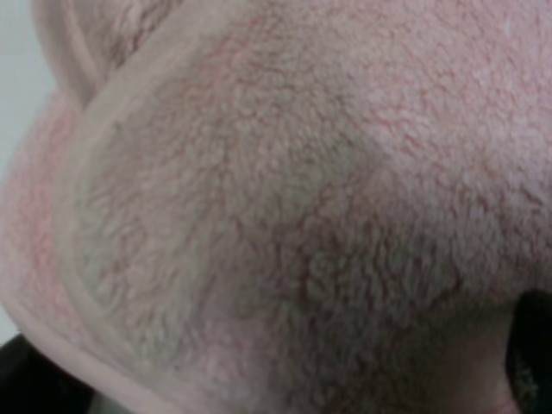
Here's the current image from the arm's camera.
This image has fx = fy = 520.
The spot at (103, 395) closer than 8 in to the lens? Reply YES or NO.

YES.

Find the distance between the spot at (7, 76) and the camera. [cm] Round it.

Around 12 cm.

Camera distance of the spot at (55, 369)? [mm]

Around 91 mm.

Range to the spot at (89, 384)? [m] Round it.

Around 0.09 m.

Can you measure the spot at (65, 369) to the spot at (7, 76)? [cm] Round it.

Around 7 cm.

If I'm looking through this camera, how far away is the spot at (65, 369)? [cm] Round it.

Around 9 cm.

